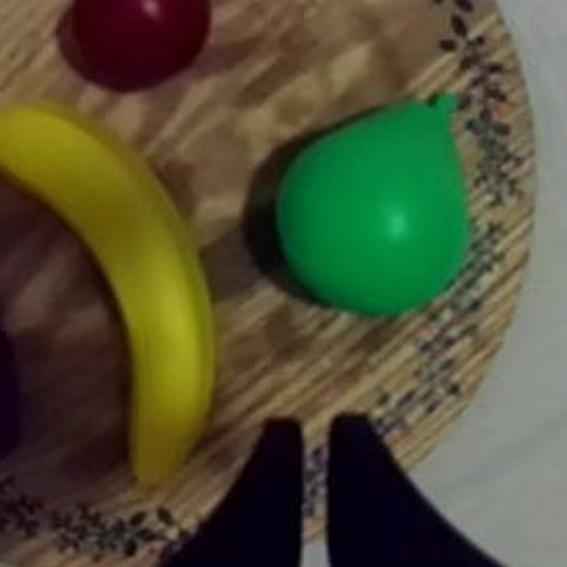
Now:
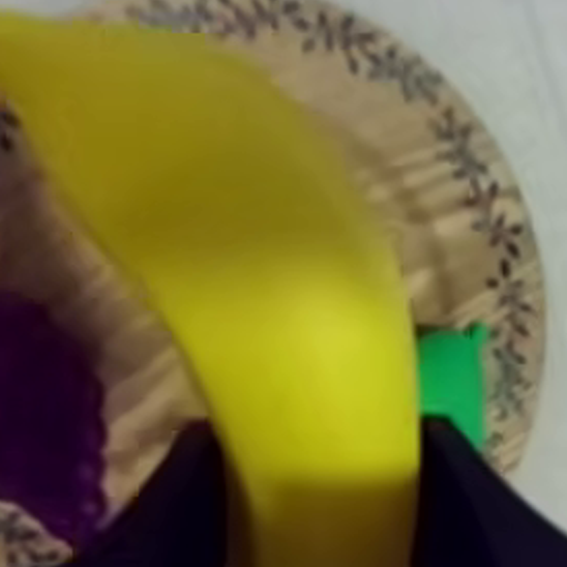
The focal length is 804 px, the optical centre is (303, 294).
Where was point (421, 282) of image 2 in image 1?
[360, 58]
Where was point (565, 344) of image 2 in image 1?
[558, 109]
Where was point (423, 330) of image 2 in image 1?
[370, 113]
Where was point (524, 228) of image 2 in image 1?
out of view
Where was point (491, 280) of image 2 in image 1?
[445, 42]
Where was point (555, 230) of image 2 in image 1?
out of view
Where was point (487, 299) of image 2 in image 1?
[445, 64]
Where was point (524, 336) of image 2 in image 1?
[501, 102]
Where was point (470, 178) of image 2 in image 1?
out of view
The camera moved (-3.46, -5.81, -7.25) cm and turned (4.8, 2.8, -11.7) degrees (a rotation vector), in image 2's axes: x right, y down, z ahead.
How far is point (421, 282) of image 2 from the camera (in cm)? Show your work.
Same point in image 1: (360, 58)
Lens distortion: too large to triangulate
Depth by eye: about 39.4 cm
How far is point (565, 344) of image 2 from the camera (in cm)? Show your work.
Same point in image 1: (558, 109)
Lens distortion: too large to triangulate
Depth by eye: about 42.3 cm
